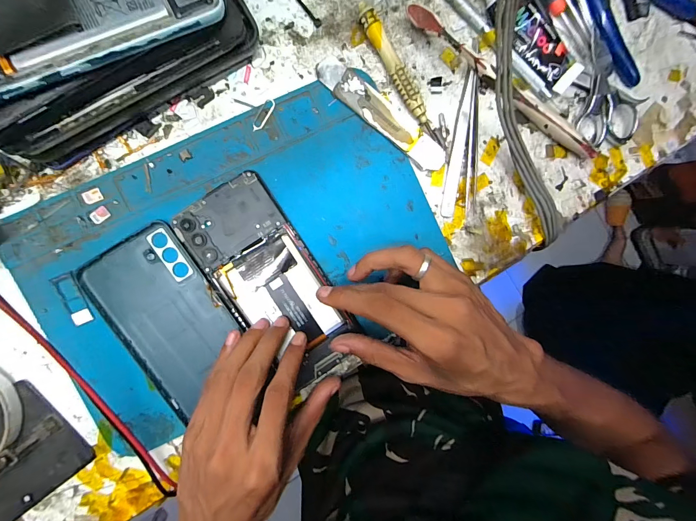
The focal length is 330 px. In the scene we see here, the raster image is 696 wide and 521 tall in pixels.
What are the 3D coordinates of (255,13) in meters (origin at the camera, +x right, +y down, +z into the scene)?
(-0.068, -0.181, 0.242)

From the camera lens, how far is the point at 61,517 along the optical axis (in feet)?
0.839

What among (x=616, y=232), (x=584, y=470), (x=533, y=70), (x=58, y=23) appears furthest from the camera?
(x=616, y=232)

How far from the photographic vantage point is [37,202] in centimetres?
23.8

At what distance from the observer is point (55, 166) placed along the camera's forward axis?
0.764 ft

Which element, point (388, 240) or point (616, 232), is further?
point (616, 232)

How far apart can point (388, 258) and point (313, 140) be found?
10.9cm

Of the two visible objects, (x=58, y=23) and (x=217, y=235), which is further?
(x=217, y=235)

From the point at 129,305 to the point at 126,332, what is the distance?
0.064 ft

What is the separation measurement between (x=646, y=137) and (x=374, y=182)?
235 mm

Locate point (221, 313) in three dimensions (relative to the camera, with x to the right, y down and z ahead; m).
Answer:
(-0.095, 0.040, 0.249)

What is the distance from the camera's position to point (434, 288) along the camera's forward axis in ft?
0.707

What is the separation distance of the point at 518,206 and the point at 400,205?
0.098m

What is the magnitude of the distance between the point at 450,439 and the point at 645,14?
40.6 centimetres

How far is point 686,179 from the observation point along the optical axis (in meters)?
0.971

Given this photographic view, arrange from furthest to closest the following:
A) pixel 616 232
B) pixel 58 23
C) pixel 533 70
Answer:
1. pixel 616 232
2. pixel 533 70
3. pixel 58 23

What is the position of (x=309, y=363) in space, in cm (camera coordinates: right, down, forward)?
(-2.9, 7.9, 25.2)

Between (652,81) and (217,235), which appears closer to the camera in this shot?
(217,235)

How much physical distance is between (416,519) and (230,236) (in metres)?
0.253

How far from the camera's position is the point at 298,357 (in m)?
0.220

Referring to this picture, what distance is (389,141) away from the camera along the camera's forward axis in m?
0.253

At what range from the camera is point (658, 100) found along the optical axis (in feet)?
0.908

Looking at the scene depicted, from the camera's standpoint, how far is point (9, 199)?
0.235 m
